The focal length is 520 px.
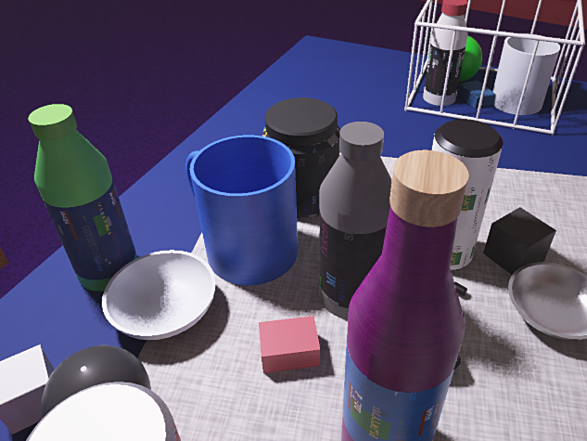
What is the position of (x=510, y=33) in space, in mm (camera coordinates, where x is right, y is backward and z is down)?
(251, -584, -216)

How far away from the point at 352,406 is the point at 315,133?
0.252 m

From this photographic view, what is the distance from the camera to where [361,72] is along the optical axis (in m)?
0.787

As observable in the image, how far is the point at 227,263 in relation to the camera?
0.458 meters

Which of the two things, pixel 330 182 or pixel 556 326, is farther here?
pixel 556 326

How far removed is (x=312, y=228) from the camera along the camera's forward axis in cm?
52.5

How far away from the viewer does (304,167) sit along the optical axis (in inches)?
19.23

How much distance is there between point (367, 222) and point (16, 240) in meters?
1.661

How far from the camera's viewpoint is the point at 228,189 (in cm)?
49.8

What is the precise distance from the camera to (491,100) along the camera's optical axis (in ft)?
2.278

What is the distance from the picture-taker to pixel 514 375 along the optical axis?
39.4cm

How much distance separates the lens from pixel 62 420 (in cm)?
26.4

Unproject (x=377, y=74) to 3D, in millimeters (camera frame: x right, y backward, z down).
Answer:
(129, -781, -223)

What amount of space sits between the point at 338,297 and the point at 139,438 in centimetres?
20.7

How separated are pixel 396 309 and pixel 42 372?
0.878 feet

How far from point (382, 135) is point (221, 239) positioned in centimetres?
17.0

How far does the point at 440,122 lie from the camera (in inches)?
26.51

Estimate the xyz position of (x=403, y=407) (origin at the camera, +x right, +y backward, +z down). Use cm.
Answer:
(5.8, -27.2, 9.7)

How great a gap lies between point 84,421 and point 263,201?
0.668 feet
